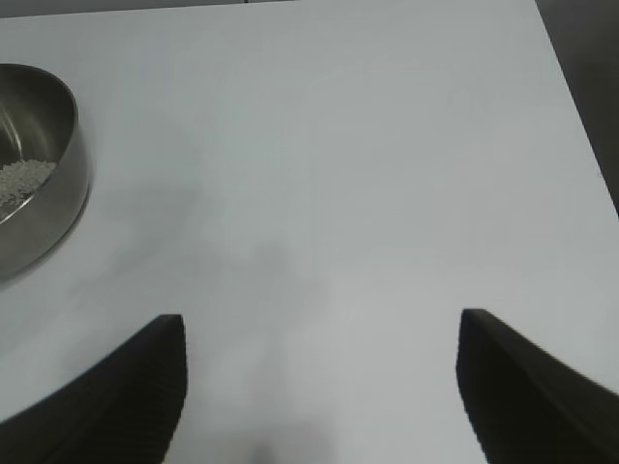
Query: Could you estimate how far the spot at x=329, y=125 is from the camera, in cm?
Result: 47.9 centimetres
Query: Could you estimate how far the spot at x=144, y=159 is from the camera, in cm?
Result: 46.2 centimetres
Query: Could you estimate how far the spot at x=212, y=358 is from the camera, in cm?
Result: 34.4 centimetres
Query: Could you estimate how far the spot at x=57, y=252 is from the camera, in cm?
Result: 40.1 centimetres
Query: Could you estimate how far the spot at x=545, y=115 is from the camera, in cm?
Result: 47.3 centimetres
